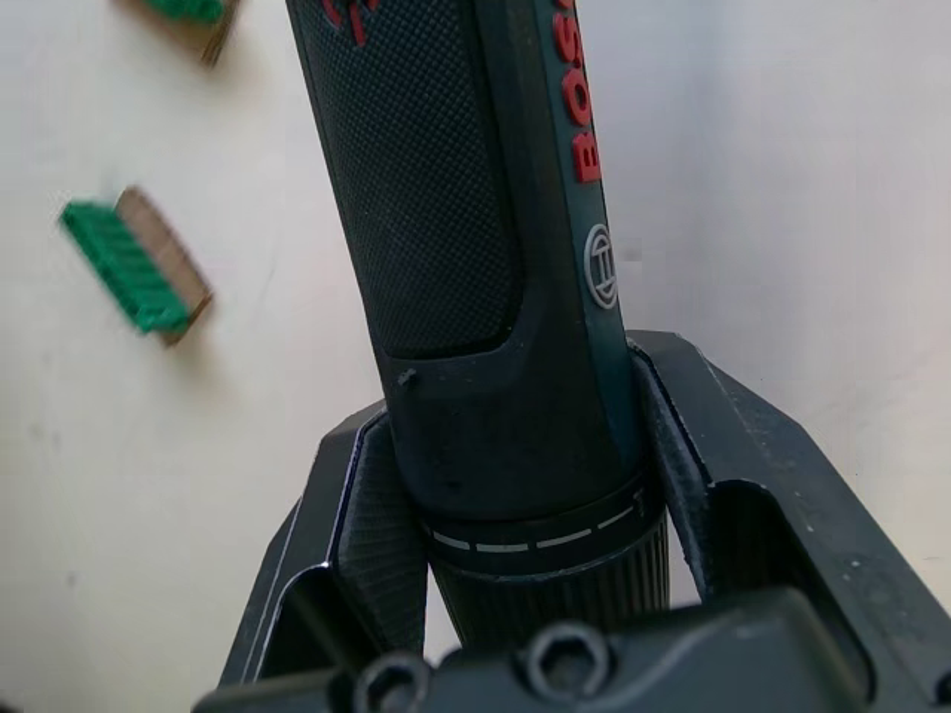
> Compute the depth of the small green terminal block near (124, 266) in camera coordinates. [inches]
Depth: 6.4 in.
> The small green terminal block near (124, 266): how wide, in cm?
1.4 cm or so.
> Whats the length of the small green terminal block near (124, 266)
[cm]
Around 4.7 cm, longest side.
